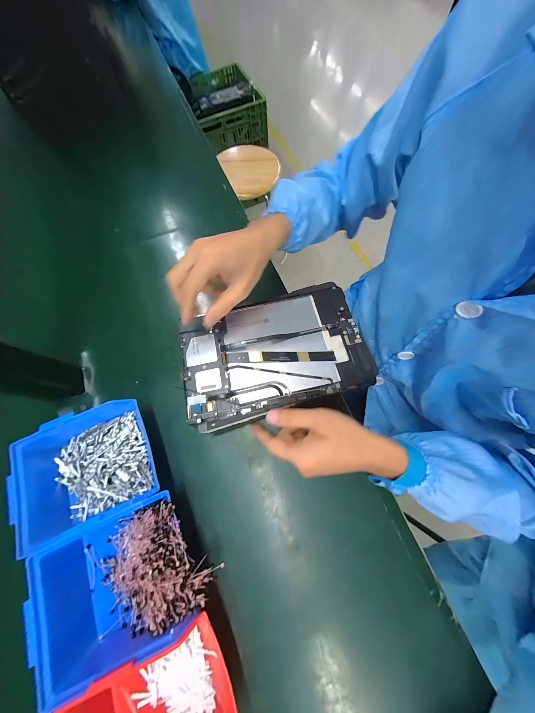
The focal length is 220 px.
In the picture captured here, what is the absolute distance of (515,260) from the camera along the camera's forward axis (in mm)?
178

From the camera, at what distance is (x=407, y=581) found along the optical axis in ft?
0.858

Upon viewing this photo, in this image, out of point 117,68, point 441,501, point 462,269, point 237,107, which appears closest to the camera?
point 462,269

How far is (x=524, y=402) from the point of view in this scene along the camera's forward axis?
0.215m

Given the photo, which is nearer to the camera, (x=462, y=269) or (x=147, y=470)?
(x=462, y=269)

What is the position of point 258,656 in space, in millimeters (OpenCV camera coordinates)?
(-10, 326, 245)

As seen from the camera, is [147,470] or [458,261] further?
[147,470]

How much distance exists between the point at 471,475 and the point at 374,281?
35.7cm

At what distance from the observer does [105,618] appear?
0.827ft

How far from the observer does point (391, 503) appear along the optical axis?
0.942ft

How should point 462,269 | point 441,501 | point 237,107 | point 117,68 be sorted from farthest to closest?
point 237,107 → point 117,68 → point 441,501 → point 462,269

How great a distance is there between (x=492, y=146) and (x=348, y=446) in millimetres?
282

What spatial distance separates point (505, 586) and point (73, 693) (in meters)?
0.594

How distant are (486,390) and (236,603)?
36.9cm

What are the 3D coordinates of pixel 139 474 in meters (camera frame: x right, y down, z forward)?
(-0.163, 0.151, 0.286)

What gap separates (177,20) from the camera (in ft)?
3.314

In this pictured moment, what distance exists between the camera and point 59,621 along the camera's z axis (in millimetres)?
231

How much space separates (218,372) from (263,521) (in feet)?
0.658

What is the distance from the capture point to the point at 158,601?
0.225m

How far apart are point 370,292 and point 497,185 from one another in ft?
0.892

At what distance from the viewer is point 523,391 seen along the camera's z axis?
8.43 inches

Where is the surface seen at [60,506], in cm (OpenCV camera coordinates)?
(-26.2, 19.0, 28.5)

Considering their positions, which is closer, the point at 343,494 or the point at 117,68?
the point at 343,494
